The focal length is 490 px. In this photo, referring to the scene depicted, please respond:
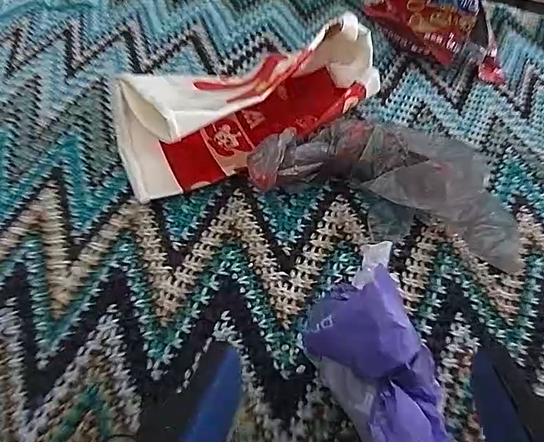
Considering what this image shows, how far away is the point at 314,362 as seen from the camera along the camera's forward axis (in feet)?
0.47

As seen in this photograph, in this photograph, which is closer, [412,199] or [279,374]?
[279,374]

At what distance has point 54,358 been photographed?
152 mm

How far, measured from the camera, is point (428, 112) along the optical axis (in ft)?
0.81

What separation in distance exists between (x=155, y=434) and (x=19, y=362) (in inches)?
3.77

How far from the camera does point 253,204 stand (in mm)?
200

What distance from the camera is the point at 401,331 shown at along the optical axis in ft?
0.42

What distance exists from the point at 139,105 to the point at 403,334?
13.9 centimetres

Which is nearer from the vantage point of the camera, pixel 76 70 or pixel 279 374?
pixel 279 374

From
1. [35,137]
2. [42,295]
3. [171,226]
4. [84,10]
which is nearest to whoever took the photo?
[42,295]

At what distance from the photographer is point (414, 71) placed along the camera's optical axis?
0.890 feet

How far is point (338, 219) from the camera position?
0.646 ft

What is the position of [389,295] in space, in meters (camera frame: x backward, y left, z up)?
(-0.130, -0.031, -0.020)

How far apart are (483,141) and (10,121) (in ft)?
0.80

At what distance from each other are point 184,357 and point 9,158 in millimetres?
131

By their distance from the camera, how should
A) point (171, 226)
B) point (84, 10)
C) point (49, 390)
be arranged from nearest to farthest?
point (49, 390)
point (171, 226)
point (84, 10)

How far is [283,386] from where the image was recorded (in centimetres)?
15.2

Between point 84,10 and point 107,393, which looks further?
point 84,10

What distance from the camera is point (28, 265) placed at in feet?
0.57

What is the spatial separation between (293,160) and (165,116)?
52 mm

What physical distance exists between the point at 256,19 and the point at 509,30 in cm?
18.7

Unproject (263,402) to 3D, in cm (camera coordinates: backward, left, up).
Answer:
(-14.8, 0.4, -5.7)

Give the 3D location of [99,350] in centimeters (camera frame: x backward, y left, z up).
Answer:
(-15.6, 5.9, -4.3)
